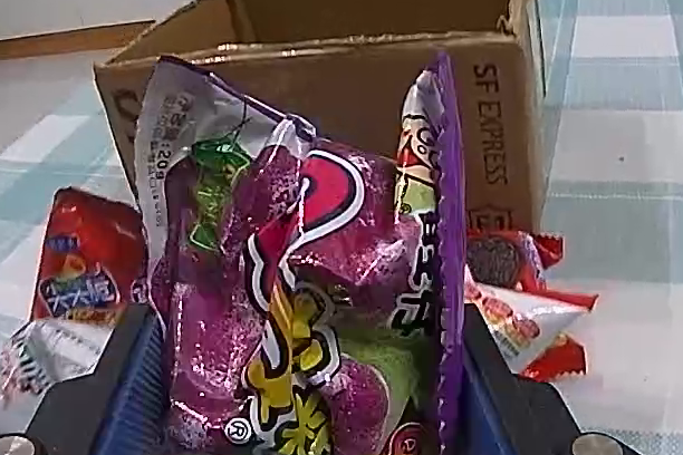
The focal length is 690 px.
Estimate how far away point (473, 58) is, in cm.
24.1
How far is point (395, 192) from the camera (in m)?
0.11
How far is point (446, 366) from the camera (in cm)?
9.7
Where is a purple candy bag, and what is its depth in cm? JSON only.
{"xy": [308, 267], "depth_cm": 10.2}
